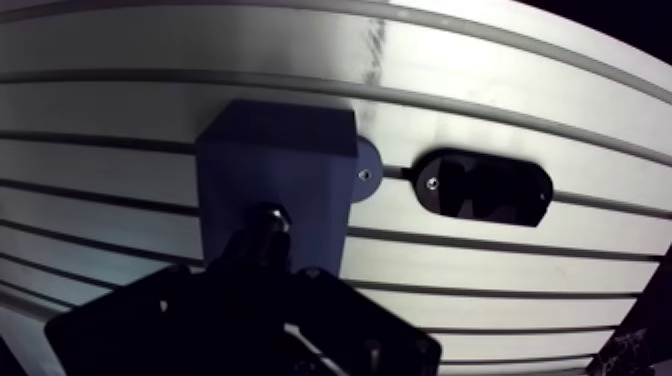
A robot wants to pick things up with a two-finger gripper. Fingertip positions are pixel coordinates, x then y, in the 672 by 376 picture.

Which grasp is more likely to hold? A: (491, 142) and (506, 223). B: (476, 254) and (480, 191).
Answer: A

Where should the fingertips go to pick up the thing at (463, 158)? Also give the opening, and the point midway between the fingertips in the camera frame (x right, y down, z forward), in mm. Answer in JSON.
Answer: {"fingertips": [[503, 231], [516, 136]], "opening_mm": 73, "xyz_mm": [120, -8, 237]}

